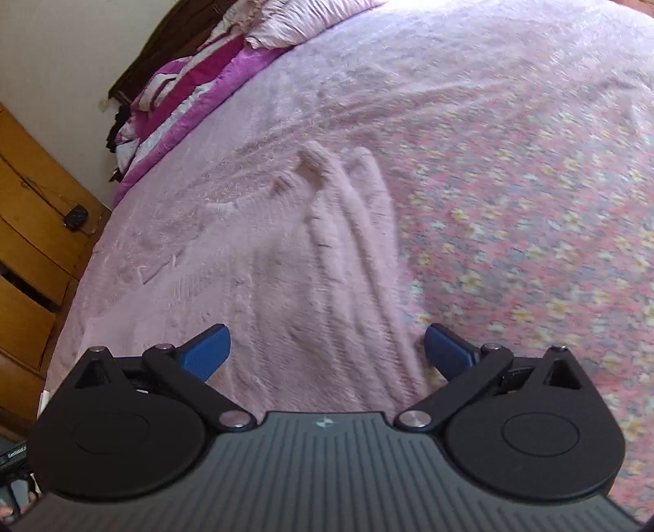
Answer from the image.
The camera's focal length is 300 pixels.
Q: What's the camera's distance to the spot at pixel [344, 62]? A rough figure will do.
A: 19 in, roughly.
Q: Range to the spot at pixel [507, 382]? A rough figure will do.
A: The depth is 3 in.
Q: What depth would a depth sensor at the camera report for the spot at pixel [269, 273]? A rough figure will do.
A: Maybe 8 in.
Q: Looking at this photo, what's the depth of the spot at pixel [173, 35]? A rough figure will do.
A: Around 53 in.
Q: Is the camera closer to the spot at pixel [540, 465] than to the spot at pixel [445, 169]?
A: yes
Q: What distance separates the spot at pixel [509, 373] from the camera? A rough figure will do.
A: 3 in, roughly.
